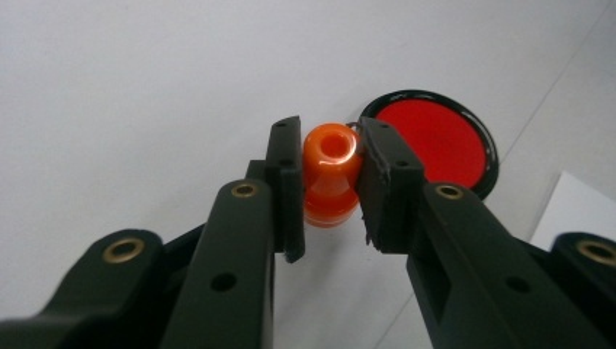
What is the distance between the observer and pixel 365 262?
0.424ft

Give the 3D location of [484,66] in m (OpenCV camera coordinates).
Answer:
(0.112, -0.069, 0.200)

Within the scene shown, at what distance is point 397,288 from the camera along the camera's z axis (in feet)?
0.411

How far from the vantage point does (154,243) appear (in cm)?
6.1

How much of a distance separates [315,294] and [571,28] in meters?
0.269

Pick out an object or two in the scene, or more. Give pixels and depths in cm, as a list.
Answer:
- orange stamp (330, 175): 10.1 cm

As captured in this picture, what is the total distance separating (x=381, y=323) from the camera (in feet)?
0.387

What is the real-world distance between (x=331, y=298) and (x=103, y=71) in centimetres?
16.3

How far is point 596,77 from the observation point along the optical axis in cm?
20.4

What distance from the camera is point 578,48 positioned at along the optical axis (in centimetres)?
21.9

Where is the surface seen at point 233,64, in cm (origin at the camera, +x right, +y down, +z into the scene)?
(-4.3, -6.3, 17.9)

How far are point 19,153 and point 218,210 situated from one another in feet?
0.427

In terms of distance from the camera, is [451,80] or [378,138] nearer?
[378,138]

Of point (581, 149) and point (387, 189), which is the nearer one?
point (387, 189)

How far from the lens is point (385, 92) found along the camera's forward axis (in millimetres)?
180

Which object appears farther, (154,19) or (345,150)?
(154,19)

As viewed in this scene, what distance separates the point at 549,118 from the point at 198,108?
0.198 metres

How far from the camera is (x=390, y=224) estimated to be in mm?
85
